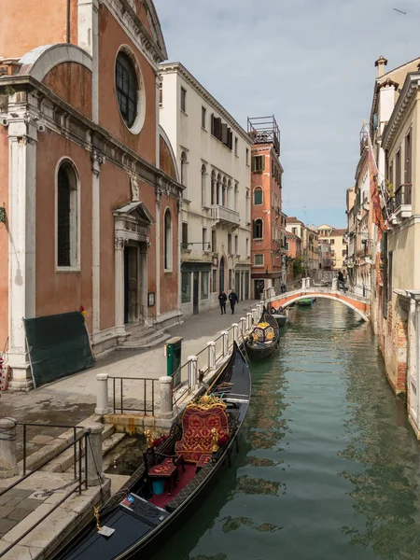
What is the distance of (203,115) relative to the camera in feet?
85.3

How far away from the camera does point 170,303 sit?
19297mm

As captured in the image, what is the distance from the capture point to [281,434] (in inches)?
379

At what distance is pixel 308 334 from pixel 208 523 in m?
18.4

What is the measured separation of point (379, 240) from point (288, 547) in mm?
14744

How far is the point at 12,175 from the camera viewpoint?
9438 mm

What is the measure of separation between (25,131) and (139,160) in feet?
20.1

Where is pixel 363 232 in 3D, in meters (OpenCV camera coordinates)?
(9.57, -2.94, 30.09)

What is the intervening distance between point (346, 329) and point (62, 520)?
74.2ft

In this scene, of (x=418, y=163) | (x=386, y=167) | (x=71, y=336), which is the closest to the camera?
(x=418, y=163)

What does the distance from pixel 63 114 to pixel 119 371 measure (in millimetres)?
5958

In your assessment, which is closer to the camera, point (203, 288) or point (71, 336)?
point (71, 336)

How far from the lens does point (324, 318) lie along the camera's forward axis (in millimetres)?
31344

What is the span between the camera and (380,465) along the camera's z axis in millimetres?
8156

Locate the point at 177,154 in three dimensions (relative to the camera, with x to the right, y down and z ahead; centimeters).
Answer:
(-150, -583, 2242)

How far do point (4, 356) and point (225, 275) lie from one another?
21637 millimetres

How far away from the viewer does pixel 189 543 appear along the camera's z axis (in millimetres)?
5793

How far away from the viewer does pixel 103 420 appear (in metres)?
8.02

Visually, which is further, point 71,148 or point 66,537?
point 71,148

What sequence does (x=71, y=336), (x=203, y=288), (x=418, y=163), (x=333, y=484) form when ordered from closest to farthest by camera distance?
(x=333, y=484) → (x=418, y=163) → (x=71, y=336) → (x=203, y=288)

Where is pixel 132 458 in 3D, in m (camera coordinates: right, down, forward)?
(-1.17, 2.69, 7.26)

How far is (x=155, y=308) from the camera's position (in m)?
17.4
